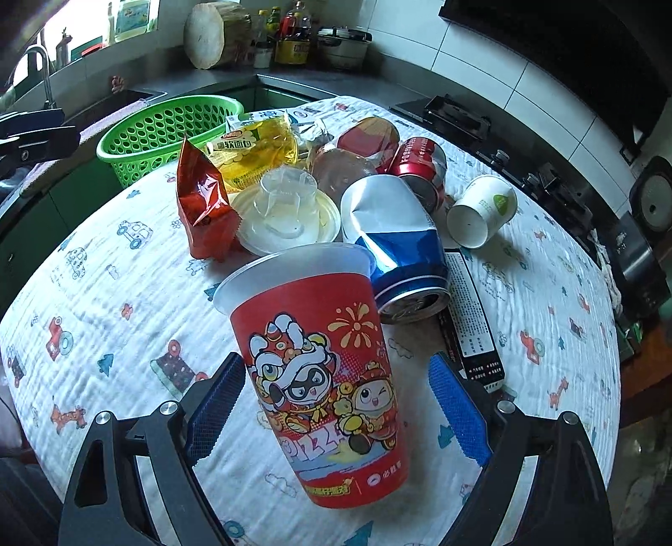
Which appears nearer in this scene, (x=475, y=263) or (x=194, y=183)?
(x=194, y=183)

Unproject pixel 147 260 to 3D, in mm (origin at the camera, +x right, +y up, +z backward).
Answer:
(-160, 22, -177)

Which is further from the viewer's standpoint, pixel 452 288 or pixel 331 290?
pixel 452 288

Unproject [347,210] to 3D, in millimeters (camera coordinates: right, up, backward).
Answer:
(10, 58, -192)

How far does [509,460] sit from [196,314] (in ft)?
0.622

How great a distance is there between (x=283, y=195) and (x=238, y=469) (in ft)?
0.622

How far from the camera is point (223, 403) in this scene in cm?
8.6

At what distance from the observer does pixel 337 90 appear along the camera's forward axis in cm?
56.7

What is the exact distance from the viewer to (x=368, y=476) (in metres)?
0.086

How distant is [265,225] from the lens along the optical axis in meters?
0.187

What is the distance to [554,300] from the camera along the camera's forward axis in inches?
10.12

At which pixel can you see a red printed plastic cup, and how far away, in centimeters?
(319, 378), 9.4 centimeters

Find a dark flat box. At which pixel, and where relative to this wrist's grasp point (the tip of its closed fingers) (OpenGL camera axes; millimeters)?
(471, 319), offset (108, 9, -57)

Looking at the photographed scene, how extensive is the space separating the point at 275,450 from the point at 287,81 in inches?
32.44

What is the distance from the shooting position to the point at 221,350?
15.6 cm

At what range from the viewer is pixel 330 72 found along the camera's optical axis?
698 mm

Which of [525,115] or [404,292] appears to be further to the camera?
[525,115]

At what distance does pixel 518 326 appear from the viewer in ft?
0.718

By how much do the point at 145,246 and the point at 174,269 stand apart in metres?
0.046
